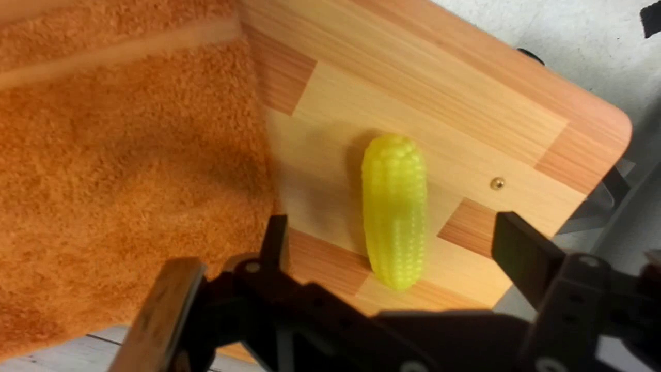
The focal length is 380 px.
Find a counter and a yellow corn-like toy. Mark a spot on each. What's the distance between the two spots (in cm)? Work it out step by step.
Counter: at (454, 123), depth ~ 20.8 cm
Yellow corn-like toy: at (393, 212), depth ~ 19.9 cm
Gap in the image plane ~ 5.9 cm
Depth gap = 20.8 - 19.9 = 0.9 cm
Total distance = sqrt(gap in the image plane**2 + depth gap**2) = sqrt(5.9**2 + 0.9**2) = 6.0 cm
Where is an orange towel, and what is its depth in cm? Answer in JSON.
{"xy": [134, 155], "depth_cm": 18.1}
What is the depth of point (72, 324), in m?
0.219
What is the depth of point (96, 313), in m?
0.219
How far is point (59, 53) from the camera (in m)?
0.164
